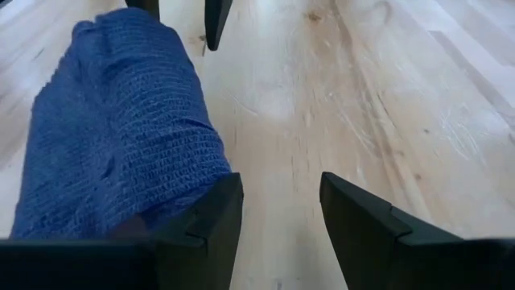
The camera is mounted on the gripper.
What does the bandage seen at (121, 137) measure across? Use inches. About 3.1 inches.
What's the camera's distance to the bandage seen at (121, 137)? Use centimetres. About 9.8 centimetres.
